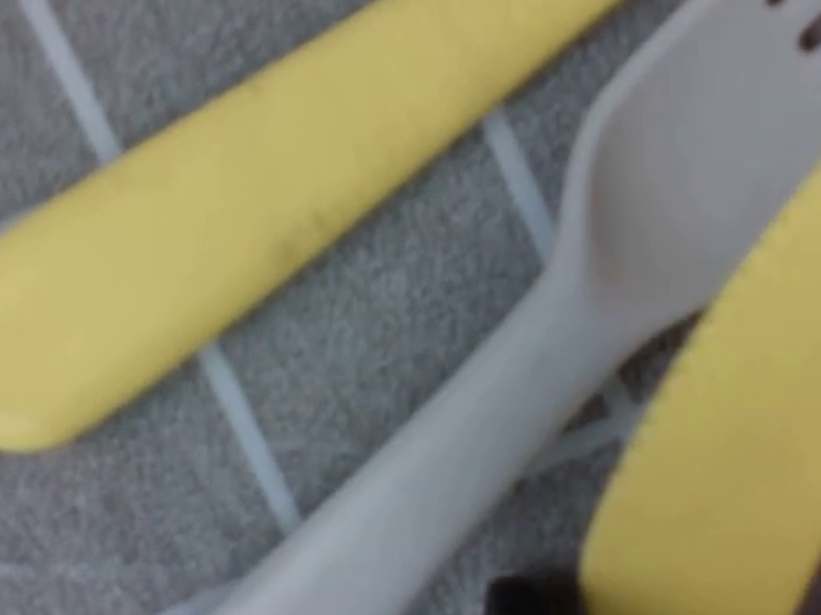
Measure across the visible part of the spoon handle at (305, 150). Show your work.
Real span ~ 1.8 cm
Edges: (253, 78), (357, 221)
Apparent span = sqrt((357 - 253)**2 + (221 - 78)**2) = 177 px
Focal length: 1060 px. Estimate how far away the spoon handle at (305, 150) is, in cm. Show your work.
Distance from the camera = focal length * real span / apparent span = 1060 * 1.8 / 177 = 10.8 cm
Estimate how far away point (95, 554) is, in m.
0.121
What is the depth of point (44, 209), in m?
0.109
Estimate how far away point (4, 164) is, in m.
0.114
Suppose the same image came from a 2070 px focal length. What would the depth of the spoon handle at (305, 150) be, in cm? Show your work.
Distance from the camera = focal length * real span / apparent span = 2070 * 1.8 / 177 = 21.1 cm
